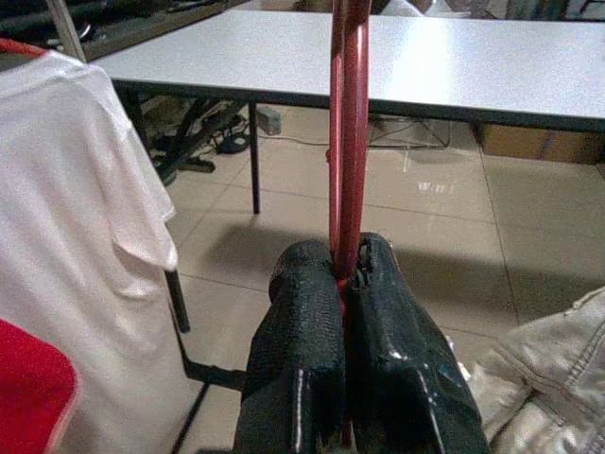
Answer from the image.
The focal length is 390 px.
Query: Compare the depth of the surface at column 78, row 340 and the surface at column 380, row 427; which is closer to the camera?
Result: Of the surface at column 78, row 340 and the surface at column 380, row 427, the shallower in depth is the surface at column 380, row 427.
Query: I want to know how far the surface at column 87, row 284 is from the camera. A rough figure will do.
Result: By my estimate, the surface at column 87, row 284 is 505 mm from the camera.
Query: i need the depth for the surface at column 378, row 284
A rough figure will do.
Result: Seen from the camera, the surface at column 378, row 284 lies at a depth of 72 mm.
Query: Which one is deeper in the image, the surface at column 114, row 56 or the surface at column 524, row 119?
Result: Of the surface at column 524, row 119 and the surface at column 114, row 56, the one farther from the camera is the surface at column 114, row 56.
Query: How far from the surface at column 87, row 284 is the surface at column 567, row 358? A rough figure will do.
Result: The surface at column 567, row 358 and the surface at column 87, row 284 sit about 536 mm from each other.
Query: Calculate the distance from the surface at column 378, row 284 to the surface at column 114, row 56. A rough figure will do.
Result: The Euclidean distance from the surface at column 378, row 284 to the surface at column 114, row 56 measures 810 mm.
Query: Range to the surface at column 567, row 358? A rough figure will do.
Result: The distance from the camera to the surface at column 567, row 358 comes out to 320 mm.
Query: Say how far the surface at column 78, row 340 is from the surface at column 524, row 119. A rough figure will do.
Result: Straight-line distance, the surface at column 78, row 340 to the surface at column 524, row 119: 650 mm.
